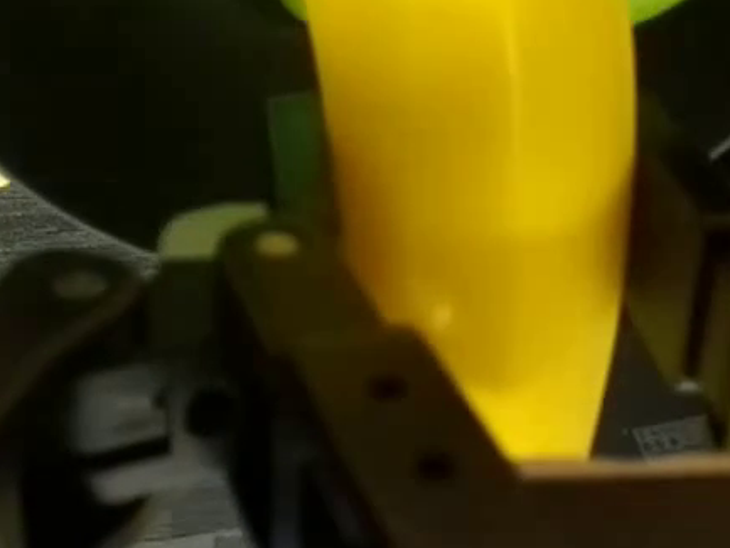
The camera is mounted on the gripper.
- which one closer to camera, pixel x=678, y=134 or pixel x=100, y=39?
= pixel x=678, y=134
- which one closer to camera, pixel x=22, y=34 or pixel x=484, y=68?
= pixel x=484, y=68
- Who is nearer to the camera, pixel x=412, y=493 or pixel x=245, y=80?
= pixel x=412, y=493
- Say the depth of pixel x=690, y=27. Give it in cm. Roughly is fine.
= 26
